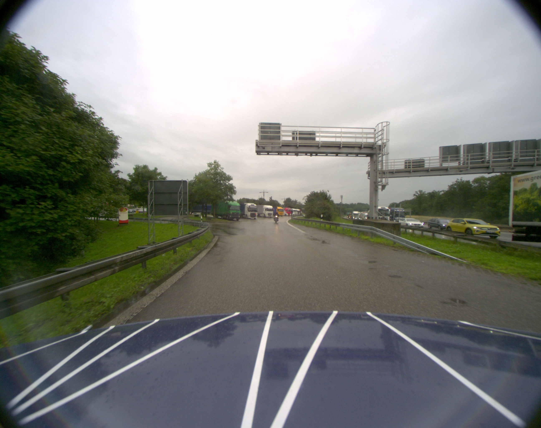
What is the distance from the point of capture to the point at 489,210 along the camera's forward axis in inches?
3109

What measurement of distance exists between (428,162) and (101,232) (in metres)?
25.9

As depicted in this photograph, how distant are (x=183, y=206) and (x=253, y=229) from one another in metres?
7.98

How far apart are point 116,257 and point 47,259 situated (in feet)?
36.1

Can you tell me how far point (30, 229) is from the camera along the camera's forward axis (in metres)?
3.86

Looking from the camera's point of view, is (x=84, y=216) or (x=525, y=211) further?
(x=525, y=211)

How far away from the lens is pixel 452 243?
9.83 meters

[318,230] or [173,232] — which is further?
[173,232]

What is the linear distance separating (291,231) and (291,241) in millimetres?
5048

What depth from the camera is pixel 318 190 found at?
36.8m

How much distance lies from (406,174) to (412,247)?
48.3ft

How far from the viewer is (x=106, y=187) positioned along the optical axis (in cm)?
690

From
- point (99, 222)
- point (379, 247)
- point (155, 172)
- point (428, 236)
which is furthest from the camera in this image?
point (155, 172)

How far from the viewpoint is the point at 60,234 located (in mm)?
4420

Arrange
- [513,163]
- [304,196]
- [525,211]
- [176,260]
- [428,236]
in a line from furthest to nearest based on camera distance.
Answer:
[304,196]
[513,163]
[428,236]
[525,211]
[176,260]

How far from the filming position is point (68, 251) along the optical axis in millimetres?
5268

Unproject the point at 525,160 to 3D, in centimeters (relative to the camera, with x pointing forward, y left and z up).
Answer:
(1734, -2315, 506)

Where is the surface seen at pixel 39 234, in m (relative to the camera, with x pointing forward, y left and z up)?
(4.14, 5.05, -0.39)

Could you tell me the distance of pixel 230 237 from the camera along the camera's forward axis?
13.4m

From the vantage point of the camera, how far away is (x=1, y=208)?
3.66 meters

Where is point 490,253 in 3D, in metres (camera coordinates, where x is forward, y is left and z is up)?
(7.71, -8.88, -1.51)

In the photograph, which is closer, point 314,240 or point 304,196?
point 314,240

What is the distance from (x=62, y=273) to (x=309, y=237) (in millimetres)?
11149
